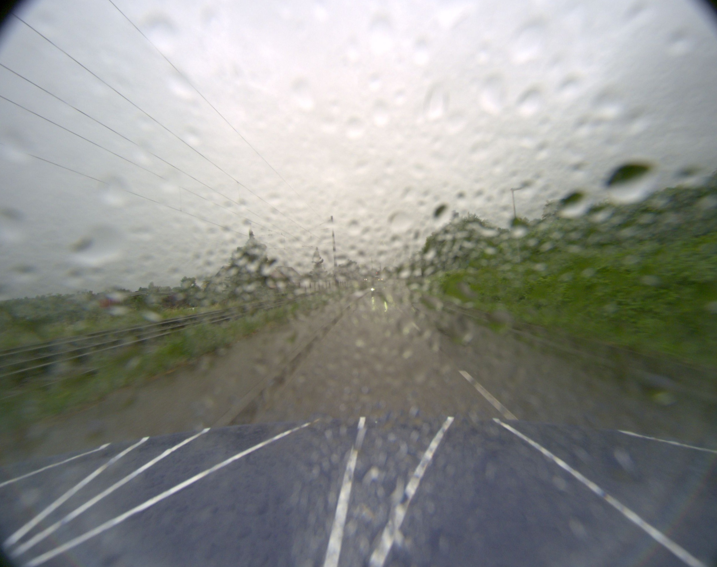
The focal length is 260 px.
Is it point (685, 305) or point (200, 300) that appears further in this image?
point (200, 300)

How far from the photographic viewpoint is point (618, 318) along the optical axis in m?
5.41

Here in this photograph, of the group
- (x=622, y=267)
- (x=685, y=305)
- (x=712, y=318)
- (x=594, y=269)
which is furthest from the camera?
(x=594, y=269)

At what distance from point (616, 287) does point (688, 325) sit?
1.91 m

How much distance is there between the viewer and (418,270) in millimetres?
59017

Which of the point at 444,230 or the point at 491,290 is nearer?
the point at 491,290

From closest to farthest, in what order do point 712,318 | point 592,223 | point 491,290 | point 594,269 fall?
point 712,318
point 594,269
point 491,290
point 592,223

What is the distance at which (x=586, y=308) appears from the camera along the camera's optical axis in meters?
6.86

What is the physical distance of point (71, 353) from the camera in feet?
28.7

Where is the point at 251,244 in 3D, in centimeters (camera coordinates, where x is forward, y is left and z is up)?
(2904, 1179, 431)

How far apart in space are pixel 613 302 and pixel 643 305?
66cm

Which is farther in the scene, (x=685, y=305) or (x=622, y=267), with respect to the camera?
(x=622, y=267)

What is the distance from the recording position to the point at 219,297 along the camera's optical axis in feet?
137

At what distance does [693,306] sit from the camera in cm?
445

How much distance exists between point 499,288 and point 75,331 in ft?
61.8

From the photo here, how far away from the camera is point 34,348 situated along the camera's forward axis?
971 cm

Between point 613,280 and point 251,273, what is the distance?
31197 millimetres

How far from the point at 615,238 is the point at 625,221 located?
0.99 m

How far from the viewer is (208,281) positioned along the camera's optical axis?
41929 mm

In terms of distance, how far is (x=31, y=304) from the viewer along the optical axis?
90.4 ft

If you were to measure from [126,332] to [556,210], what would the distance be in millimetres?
82222

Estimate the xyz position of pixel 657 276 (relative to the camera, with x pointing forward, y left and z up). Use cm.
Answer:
(543, -637, 15)

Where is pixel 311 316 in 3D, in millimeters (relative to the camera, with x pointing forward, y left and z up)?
(12543, 2272, -1601)
